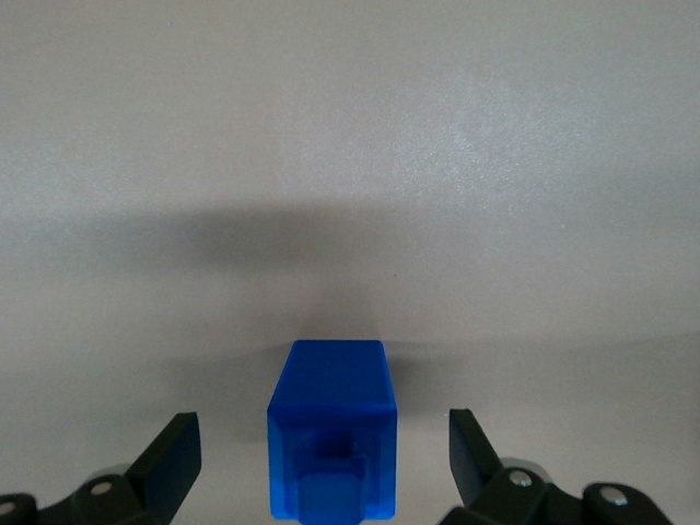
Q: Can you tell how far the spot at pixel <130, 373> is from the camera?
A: Around 9in
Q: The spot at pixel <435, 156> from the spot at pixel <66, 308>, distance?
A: Around 8in
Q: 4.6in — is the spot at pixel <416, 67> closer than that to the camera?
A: No
